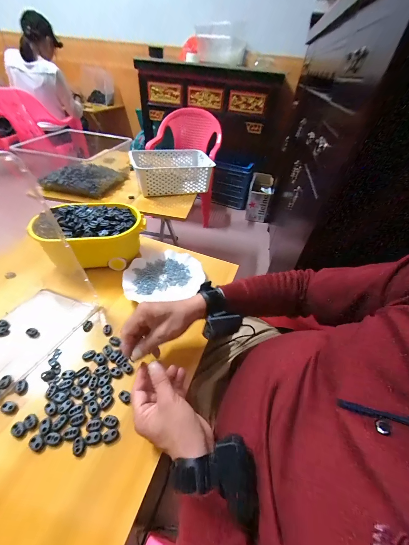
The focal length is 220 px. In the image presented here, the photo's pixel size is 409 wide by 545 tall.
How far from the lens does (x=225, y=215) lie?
185.1cm

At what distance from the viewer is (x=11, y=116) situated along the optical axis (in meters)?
1.60

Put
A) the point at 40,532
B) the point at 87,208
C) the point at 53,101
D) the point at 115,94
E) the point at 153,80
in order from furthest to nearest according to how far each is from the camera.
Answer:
the point at 115,94 → the point at 53,101 → the point at 153,80 → the point at 87,208 → the point at 40,532

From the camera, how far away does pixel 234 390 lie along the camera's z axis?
1.321ft

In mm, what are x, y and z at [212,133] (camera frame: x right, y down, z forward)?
(56, -919, 1462)

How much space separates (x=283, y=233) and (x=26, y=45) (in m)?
2.16

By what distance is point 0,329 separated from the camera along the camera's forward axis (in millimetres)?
414

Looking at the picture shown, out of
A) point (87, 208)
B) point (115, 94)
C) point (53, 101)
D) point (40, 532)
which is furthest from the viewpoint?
point (115, 94)

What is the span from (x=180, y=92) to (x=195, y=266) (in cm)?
142.6

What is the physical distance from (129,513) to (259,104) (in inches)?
73.70

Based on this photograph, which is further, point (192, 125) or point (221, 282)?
point (192, 125)

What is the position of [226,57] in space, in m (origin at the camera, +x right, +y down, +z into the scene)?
(0.168, -1.618, 1.663)

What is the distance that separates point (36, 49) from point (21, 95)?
0.30m

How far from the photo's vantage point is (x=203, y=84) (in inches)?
52.52

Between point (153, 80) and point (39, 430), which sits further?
point (153, 80)

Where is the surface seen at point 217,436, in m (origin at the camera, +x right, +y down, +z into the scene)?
(0.021, 0.265, 0.357)

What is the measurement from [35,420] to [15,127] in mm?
2259

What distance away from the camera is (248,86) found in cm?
127.0

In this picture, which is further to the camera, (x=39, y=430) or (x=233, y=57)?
(x=233, y=57)

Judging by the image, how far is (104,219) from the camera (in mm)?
507

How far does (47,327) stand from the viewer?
430mm

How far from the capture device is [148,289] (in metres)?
0.50

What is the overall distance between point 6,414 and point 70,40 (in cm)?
268.0
